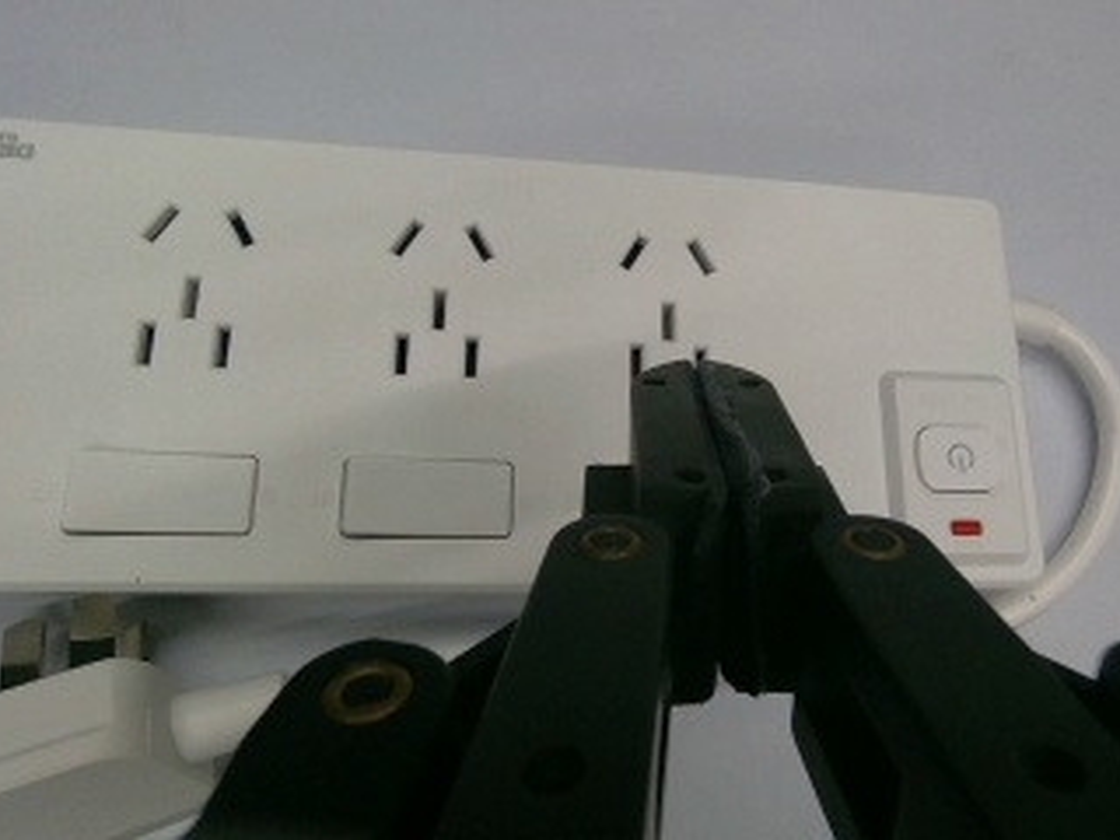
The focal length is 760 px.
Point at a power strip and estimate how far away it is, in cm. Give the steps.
Position in the image: (274, 355)
Edge pixels: (472, 159), (472, 589)
Size in pixels = 589 − 159 = 430 px
Real size ≈ 8.3 cm
Distance = focal length × real size ÷ size in pixels = 760 × 8.3 ÷ 430 = 14.7 cm
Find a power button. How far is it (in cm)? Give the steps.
Position in the image: (960, 460)
Edge pixels: (960, 428), (960, 491)
Size in pixels = 491 − 428 = 63 px
Real size ≈ 1.3 cm
Distance = focal length × real size ÷ size in pixels = 760 × 1.3 ÷ 63 = 15.7 cm
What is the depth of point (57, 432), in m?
0.127
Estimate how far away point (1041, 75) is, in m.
0.208
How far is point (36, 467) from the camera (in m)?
0.125
